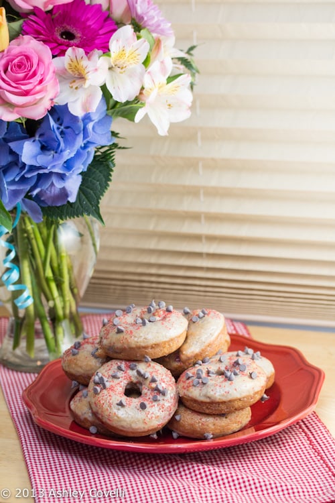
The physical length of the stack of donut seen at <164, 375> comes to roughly 18.5 cm.
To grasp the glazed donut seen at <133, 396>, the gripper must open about 7.8 cm.
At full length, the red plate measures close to 26.5 cm.
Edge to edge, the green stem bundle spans 6.5 cm.
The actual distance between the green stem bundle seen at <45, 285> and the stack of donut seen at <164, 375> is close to 20.9 cm.
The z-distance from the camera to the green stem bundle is 98.1 cm.
